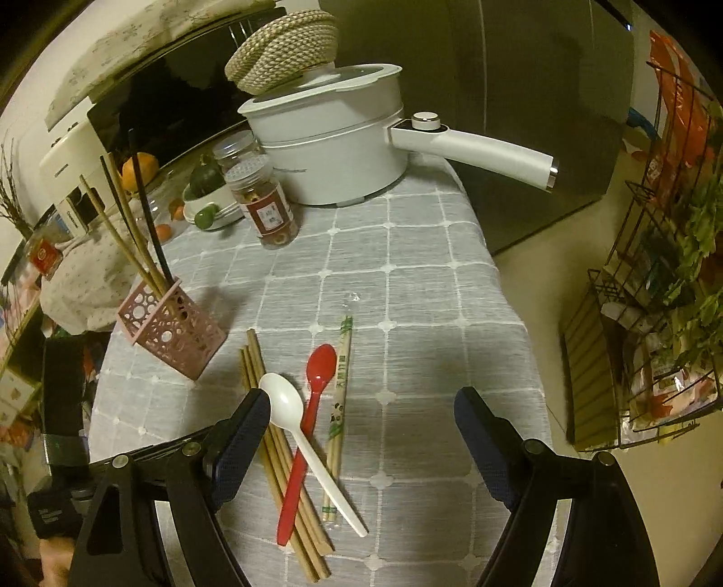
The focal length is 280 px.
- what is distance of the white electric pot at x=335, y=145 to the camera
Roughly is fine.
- 28cm
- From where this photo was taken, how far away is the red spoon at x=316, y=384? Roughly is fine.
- 24cm
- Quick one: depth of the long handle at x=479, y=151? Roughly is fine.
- 24cm
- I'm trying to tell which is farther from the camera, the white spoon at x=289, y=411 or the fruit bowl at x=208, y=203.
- the fruit bowl
